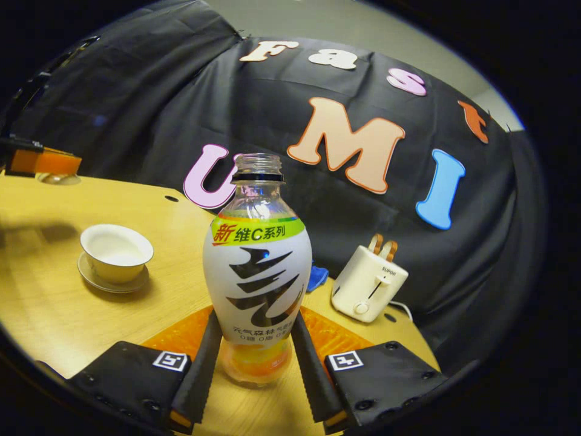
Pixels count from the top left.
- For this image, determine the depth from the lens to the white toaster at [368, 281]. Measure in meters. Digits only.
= 0.390
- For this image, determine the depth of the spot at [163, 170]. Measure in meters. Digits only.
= 0.771
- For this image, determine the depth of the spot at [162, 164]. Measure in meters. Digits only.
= 0.763
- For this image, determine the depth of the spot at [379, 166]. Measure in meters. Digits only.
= 0.612
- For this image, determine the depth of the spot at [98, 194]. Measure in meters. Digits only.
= 0.350
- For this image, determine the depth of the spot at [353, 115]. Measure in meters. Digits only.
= 0.615
